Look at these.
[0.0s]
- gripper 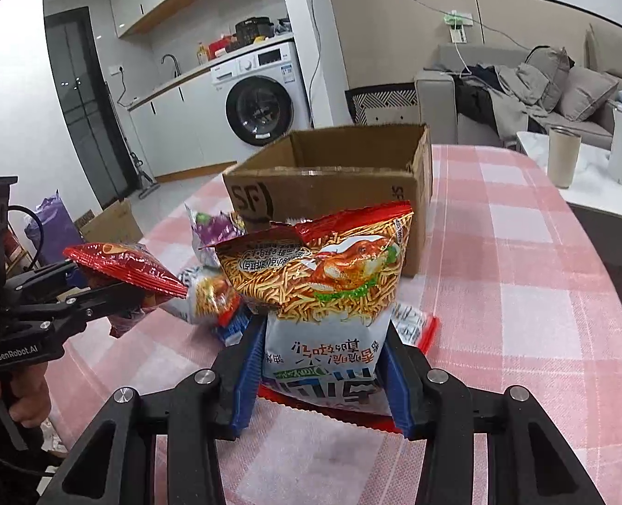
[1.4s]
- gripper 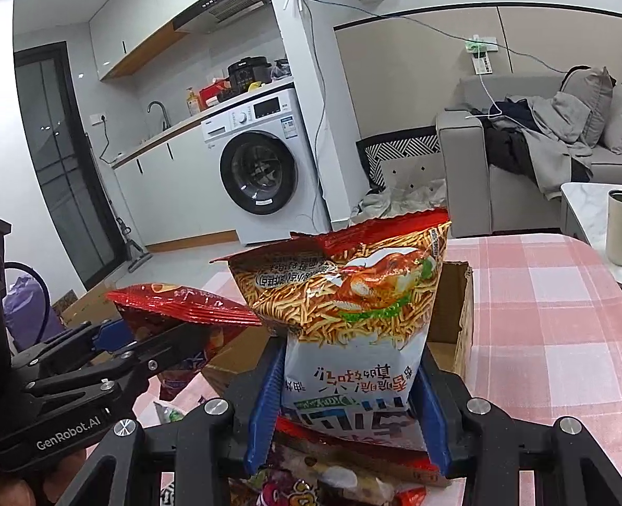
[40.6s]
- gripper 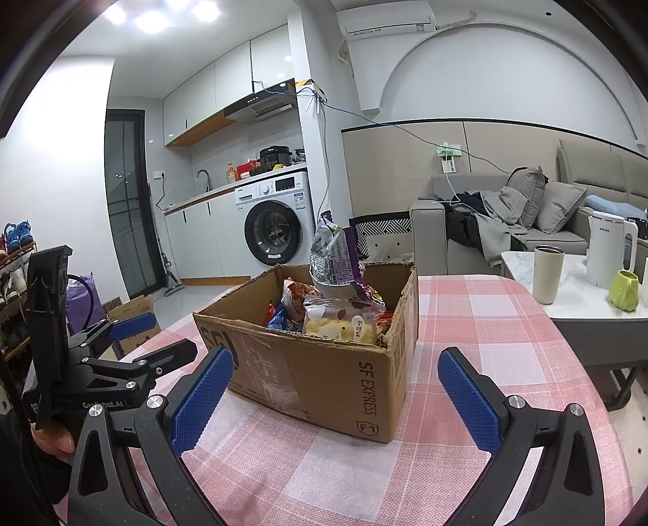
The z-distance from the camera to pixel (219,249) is 216.3 cm.
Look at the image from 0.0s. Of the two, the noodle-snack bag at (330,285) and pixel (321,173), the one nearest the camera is the noodle-snack bag at (330,285).
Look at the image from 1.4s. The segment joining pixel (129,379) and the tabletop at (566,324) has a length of 38.8 cm.
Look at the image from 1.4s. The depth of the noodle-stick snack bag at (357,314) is 8.1 cm.
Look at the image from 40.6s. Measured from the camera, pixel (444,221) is 120.3 cm away.
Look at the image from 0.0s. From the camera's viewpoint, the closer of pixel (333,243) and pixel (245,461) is pixel (333,243).
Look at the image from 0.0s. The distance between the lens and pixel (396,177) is 19.7 cm.
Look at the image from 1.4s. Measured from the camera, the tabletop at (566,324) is 26.4 cm away.
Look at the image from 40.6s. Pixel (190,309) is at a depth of 188.6 cm.
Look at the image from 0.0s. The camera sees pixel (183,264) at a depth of 36.6 cm.
